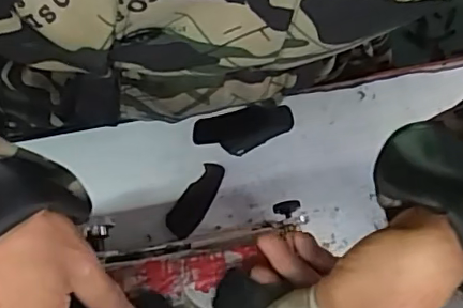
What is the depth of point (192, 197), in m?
0.538
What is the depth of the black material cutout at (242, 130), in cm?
55.8
